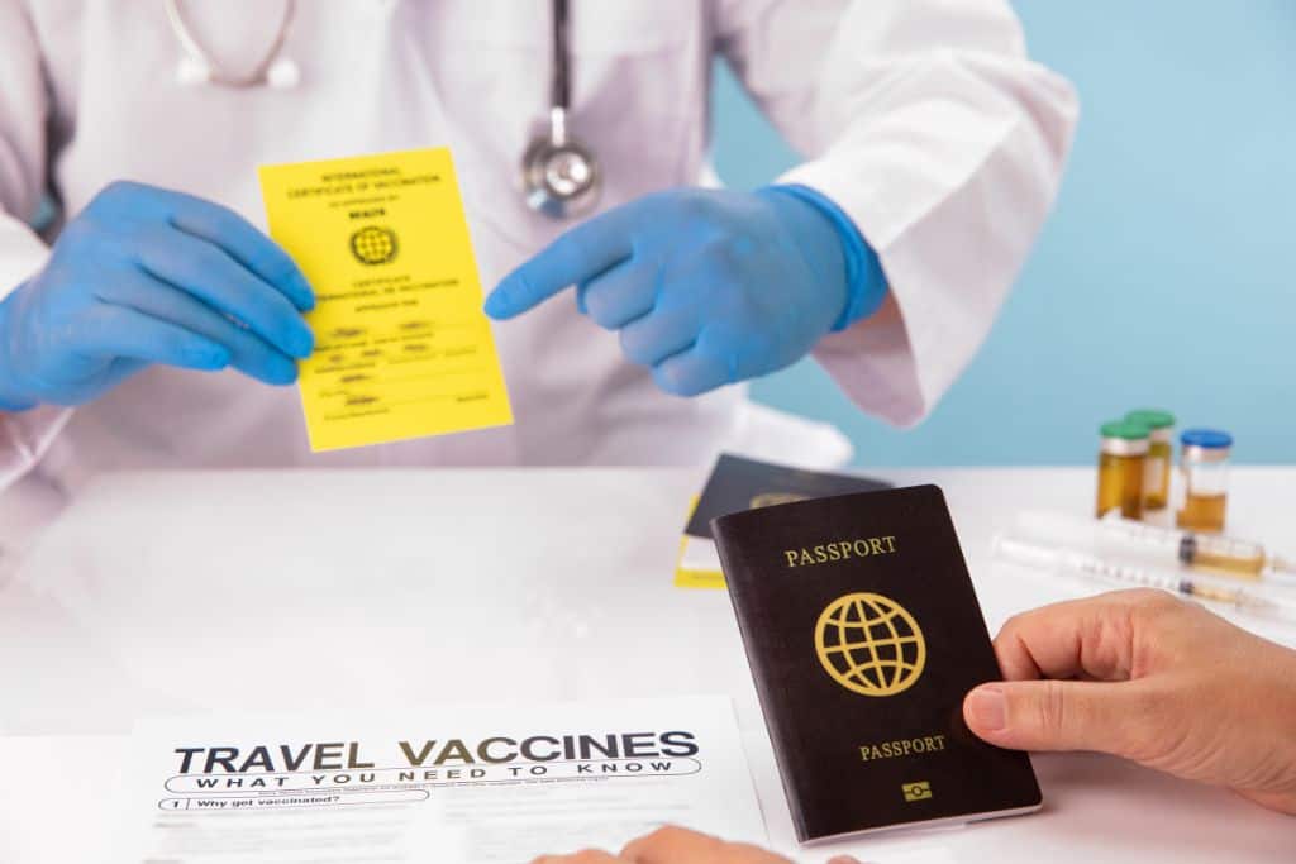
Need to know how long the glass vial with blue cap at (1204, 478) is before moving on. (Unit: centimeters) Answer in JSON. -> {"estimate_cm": 4.8}
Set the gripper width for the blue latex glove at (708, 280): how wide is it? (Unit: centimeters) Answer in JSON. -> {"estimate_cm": 9.2}
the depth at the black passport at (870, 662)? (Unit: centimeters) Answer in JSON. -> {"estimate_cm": 82.4}
